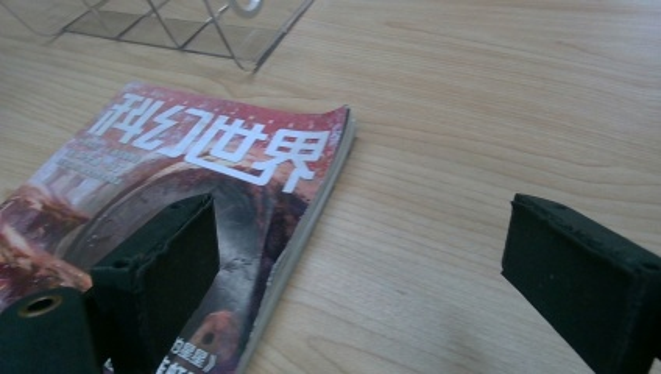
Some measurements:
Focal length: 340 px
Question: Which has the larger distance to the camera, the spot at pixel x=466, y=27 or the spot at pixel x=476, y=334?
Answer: spot at pixel x=466, y=27

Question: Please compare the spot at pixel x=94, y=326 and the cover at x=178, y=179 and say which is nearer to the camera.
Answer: spot at pixel x=94, y=326

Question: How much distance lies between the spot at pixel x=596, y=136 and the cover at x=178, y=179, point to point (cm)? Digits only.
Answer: 23.1

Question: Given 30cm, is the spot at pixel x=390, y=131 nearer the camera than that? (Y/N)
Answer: Y

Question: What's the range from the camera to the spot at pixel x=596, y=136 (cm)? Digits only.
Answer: 18.1

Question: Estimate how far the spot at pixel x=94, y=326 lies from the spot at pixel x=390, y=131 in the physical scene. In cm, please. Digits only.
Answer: 17.3

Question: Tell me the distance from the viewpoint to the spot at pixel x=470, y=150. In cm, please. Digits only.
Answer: 18.8

